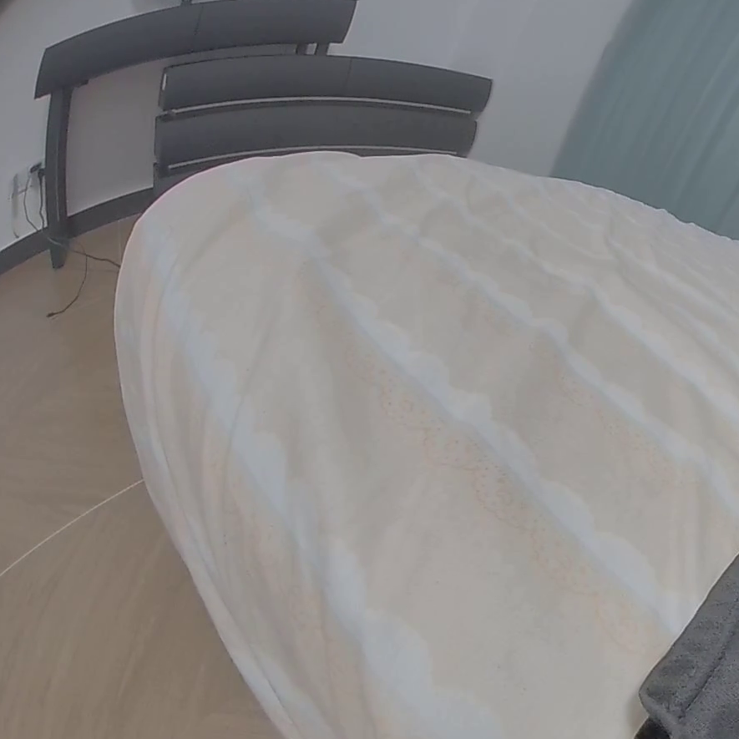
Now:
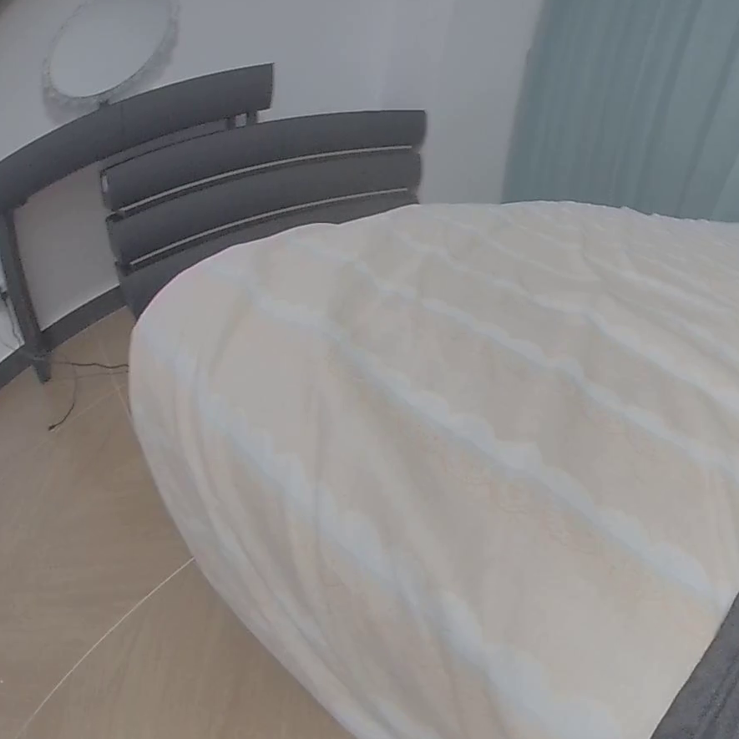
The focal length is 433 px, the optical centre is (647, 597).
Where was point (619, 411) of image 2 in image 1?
[596, 385]
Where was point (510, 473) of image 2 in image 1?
[452, 421]
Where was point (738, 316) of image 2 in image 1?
out of view
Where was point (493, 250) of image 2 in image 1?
[512, 211]
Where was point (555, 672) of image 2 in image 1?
[441, 658]
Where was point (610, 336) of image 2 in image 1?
[609, 313]
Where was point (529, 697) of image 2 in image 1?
[405, 682]
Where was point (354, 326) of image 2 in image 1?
[340, 249]
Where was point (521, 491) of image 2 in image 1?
[458, 443]
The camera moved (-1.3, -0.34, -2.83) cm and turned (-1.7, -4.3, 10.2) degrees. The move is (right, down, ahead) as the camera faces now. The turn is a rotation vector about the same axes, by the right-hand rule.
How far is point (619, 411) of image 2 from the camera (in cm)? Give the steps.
In image 1: (596, 385)
Lens distortion: too large to triangulate
Depth by eye ≈ 22.6 cm
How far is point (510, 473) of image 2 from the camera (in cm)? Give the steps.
In image 1: (452, 421)
Lens distortion: too large to triangulate
Depth by eye ≈ 17.8 cm
